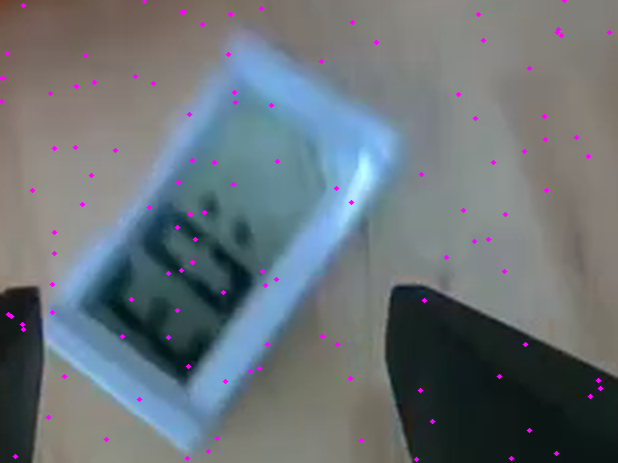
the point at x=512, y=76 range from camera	160 mm
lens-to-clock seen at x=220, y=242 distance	138 mm
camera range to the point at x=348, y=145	139 mm
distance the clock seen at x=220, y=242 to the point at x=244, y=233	4 mm
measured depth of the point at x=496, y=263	158 mm
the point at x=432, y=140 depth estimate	158 mm
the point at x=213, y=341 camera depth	136 mm
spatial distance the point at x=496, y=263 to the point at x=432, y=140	24 mm
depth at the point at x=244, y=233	138 mm
